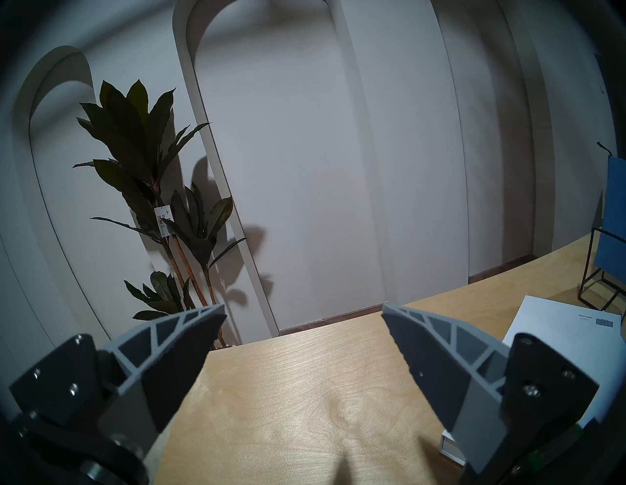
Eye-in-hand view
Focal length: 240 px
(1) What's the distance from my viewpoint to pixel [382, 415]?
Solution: 11.0 inches
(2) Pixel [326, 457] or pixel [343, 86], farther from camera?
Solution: Pixel [343, 86]
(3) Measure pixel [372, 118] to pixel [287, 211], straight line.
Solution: 26.4 inches
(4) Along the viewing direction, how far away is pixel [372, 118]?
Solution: 43.4 inches
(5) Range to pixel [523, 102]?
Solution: 50.4 inches
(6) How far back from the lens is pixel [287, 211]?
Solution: 55.2 inches
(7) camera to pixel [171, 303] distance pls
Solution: 39.6 inches
